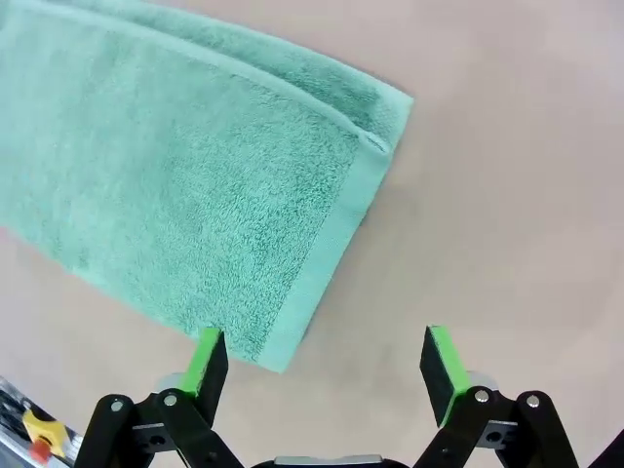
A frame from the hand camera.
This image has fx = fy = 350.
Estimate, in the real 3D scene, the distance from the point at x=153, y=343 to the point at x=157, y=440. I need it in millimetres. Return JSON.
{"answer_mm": 161}

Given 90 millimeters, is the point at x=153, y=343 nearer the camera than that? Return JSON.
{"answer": false}

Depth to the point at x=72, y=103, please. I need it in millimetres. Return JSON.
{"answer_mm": 182}

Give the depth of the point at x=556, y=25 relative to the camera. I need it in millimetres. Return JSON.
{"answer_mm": 154}

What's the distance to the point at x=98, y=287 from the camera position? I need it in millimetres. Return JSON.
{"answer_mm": 220}

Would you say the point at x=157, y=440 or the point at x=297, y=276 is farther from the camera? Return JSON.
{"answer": "point at x=297, y=276"}

